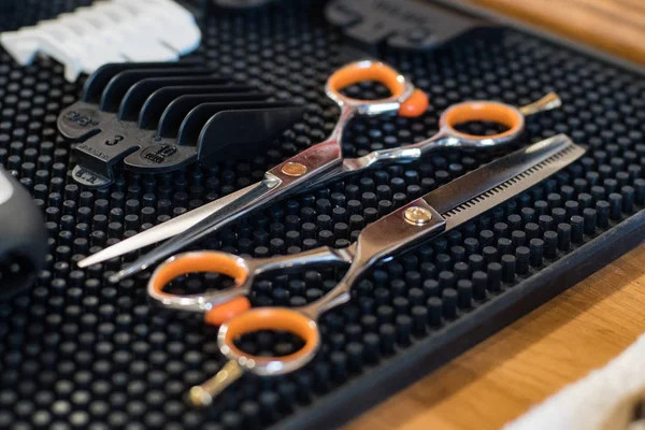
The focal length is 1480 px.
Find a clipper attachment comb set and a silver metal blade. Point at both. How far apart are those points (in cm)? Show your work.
Clipper attachment comb set: at (168, 120), depth ≈ 44.9 cm
Silver metal blade: at (162, 229), depth ≈ 41.2 cm
Offset across the image ≈ 3.3 cm
Depth offset = 44.9 − 41.2 = 3.7 cm
Straight-line distance = √(offset across the image² + depth offset²) = √(3.3² + 3.7²) = 5.0 cm
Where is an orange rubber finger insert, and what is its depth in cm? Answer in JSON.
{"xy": [199, 266], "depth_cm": 40.0}
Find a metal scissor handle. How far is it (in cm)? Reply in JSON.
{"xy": [233, 270], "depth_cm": 40.1}
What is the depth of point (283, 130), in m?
0.464
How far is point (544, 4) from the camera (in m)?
0.542
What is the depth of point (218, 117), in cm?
44.3
